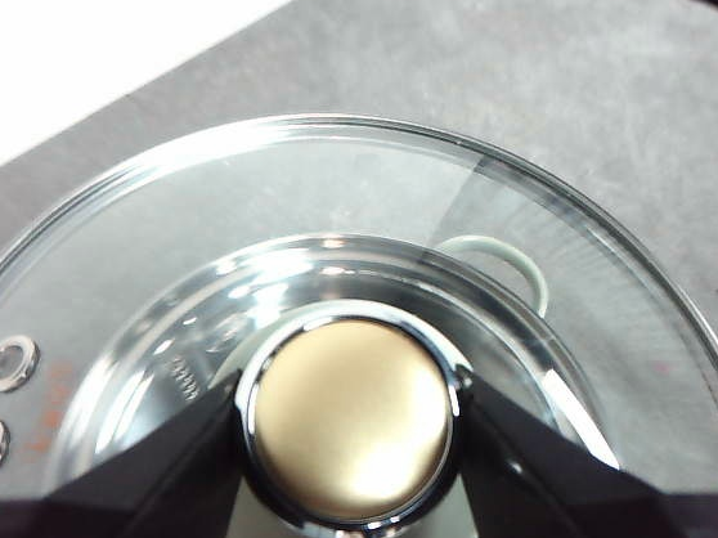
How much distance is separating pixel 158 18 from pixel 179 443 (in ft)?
1.856

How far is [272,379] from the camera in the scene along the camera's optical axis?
10.8 centimetres

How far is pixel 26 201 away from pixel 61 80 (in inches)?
4.51

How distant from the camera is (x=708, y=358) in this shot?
6.41 inches

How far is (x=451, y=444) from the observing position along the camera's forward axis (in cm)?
10.8

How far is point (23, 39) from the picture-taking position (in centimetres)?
47.3

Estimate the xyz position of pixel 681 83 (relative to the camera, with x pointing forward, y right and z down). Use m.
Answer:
(0.605, 0.329, -0.190)

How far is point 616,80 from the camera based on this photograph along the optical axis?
23.86 inches

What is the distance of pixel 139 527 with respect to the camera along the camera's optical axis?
0.074 m

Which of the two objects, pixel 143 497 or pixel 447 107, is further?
pixel 447 107

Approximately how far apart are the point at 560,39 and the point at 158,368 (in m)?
0.613

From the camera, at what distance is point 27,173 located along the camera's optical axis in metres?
0.515

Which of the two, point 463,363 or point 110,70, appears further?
point 110,70

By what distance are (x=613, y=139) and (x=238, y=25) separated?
1.348 ft

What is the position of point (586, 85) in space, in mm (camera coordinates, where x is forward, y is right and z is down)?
(600, 230, -187)

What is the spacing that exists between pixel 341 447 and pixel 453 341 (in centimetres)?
8.9

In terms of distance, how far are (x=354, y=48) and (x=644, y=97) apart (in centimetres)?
29.9

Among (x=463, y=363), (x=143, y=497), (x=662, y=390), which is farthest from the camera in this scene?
(x=662, y=390)

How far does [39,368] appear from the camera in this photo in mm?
291

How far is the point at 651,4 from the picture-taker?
683mm

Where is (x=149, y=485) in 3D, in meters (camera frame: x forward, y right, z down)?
(0.082, -0.029, 0.030)

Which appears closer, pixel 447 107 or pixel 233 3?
pixel 447 107

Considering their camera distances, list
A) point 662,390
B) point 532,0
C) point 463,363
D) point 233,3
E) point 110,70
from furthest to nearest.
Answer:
1. point 532,0
2. point 233,3
3. point 110,70
4. point 662,390
5. point 463,363
